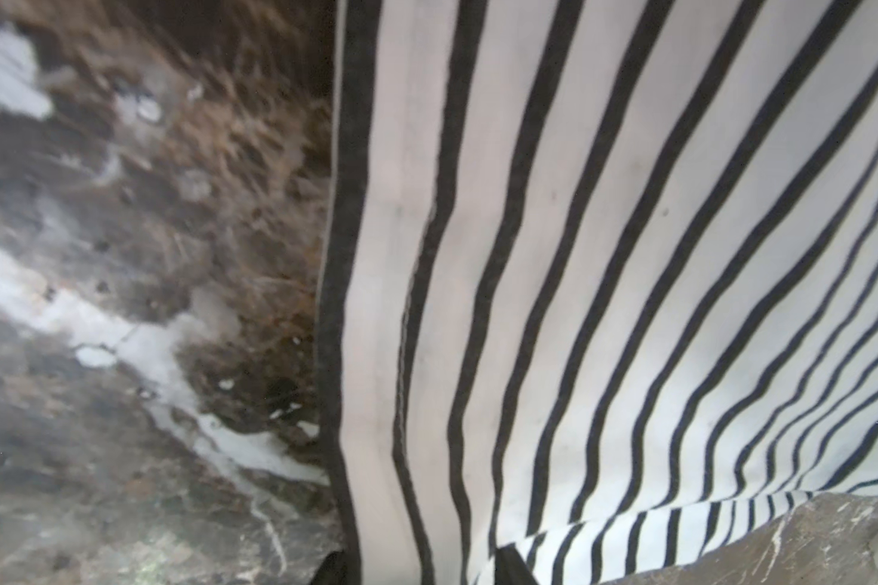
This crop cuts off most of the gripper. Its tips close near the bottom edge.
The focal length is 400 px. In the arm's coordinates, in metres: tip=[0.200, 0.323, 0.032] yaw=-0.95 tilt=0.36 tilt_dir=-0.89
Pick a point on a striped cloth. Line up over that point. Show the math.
Striped cloth: pixel (660, 280)
Where the gripper would land: (397, 502)
Error right in the picture ~ 0.070 m
Error up in the picture ~ 0.055 m
Picture right, in the arm's axes = (cos(yaw), sin(yaw)) = (cos(-0.95), sin(-0.95)) = (0.582, -0.813)
Picture up, in the arm's axes = (-sin(yaw), cos(yaw)) = (0.813, 0.582)
Move = error right * picture right + error up * picture up = 0.070 * (0.582, -0.813) + 0.055 * (0.813, 0.582) = (0.085, -0.025) m
Goal = tip + move = (0.200, 0.323) + (0.085, -0.025) = (0.285, 0.298) m
Distance to move = sqrt(0.085**2 + (-0.025)**2) = 0.089 m
Lined up before the move (within 0.02 m)? 0.089 >= 0.02, so no
